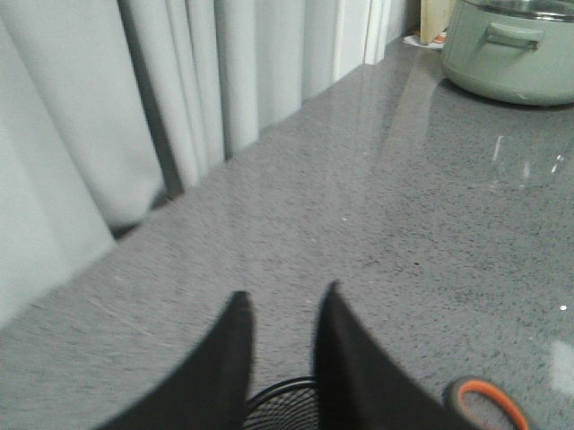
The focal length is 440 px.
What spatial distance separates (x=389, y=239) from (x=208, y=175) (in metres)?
0.219

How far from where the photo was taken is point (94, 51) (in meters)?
0.371

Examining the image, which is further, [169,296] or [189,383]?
[169,296]

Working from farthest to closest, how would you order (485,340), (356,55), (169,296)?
(356,55), (169,296), (485,340)

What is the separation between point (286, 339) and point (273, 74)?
0.375 m

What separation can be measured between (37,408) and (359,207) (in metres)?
0.321

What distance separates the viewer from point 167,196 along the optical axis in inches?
20.44

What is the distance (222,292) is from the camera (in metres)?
0.367

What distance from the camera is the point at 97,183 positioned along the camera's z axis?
426mm

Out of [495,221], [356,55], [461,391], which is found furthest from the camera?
[356,55]

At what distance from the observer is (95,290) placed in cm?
36.5

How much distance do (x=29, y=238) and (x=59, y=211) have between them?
0.099ft

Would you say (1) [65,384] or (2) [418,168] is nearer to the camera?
(1) [65,384]

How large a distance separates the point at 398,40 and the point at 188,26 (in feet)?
2.079

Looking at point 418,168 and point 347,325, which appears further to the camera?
point 418,168

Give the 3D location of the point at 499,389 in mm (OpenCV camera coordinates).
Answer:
(138, 126, 292)

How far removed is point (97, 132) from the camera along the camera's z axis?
15.94 inches

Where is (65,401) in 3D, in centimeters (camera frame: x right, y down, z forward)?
(-14.3, 13.2, 28.9)

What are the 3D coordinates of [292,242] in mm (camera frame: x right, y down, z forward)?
(5, 43, 419)

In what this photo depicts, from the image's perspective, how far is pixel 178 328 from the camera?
13.25 inches

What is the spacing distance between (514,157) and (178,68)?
1.358 ft

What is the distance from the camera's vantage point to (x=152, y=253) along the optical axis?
40.2cm

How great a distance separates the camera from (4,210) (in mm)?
316
